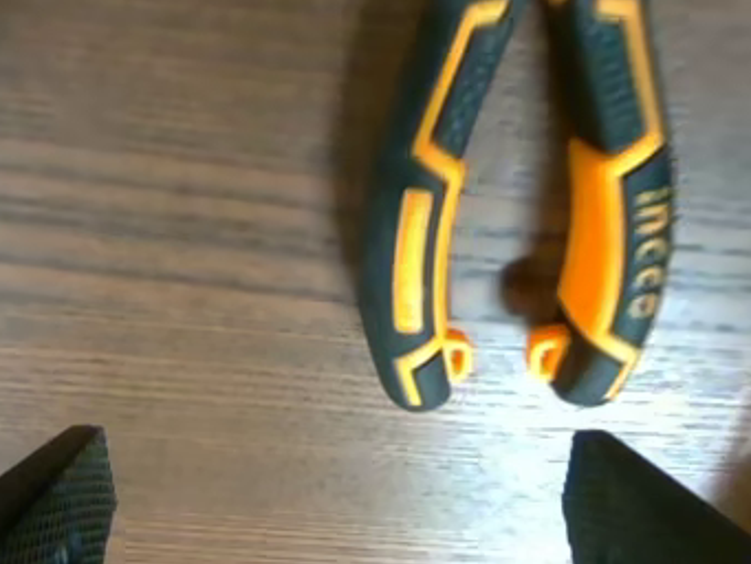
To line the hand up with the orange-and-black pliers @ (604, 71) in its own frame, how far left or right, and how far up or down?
Right 4.5 cm, then up 4.1 cm
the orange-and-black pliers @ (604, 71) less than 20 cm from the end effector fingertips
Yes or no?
Yes
